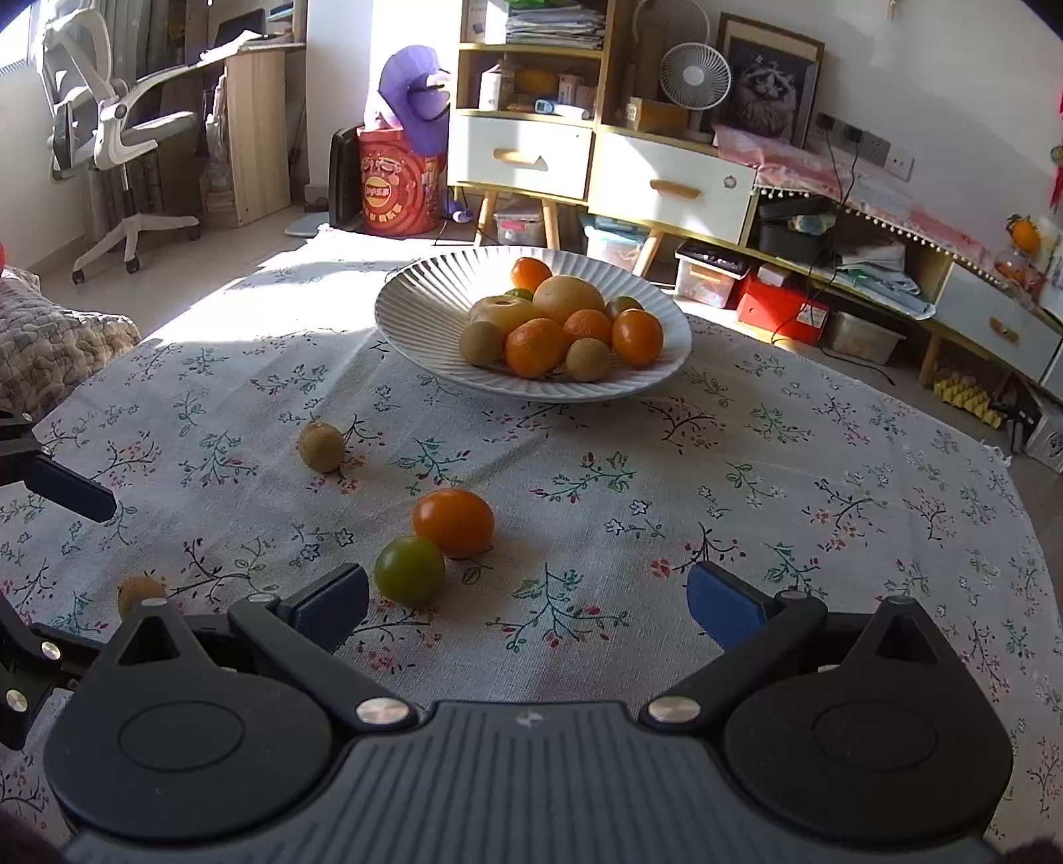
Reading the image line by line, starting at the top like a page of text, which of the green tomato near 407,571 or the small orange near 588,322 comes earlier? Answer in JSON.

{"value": "the small orange"}

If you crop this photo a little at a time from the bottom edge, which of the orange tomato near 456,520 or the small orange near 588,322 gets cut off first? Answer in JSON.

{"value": "the orange tomato"}

